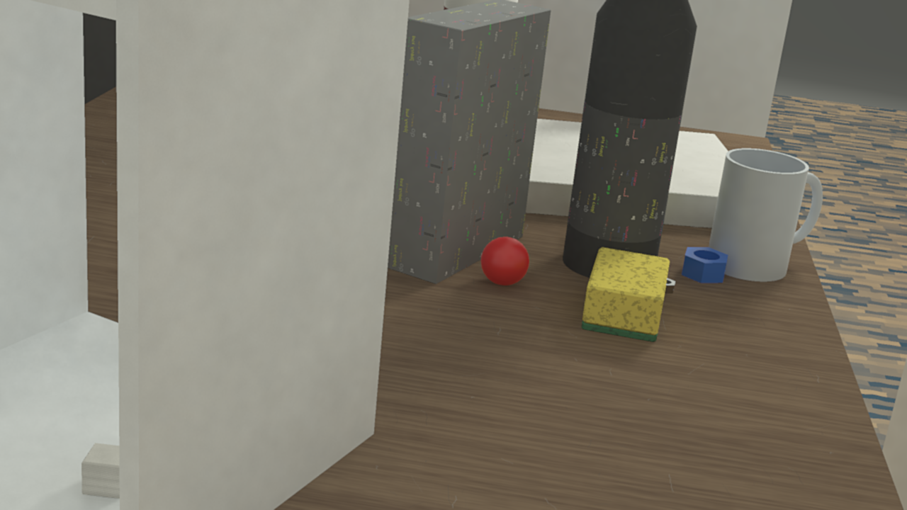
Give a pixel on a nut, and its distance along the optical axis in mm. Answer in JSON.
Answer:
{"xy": [704, 265], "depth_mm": 1117}

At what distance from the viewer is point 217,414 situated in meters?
0.64

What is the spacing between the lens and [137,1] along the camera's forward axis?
51.0 centimetres

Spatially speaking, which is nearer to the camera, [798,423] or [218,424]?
[218,424]

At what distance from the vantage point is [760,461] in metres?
0.83

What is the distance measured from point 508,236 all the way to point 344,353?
43.6cm

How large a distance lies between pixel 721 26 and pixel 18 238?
1.14 m

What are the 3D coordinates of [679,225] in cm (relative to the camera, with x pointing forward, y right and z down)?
(126.8, 23.6, -3.1)

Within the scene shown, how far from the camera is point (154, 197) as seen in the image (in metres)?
0.55

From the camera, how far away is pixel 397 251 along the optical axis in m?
1.07

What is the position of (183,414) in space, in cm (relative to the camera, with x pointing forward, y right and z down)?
(61.6, -13.7, 8.1)

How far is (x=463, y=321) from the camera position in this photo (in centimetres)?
99.6

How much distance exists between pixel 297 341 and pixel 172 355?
113 millimetres

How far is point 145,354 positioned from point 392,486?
0.23m

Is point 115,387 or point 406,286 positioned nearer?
point 115,387

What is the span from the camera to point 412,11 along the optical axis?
175.5 cm

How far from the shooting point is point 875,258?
3.71m

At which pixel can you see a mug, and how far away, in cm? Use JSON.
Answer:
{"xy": [762, 212], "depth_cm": 111.7}

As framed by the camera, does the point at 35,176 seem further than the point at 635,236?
No
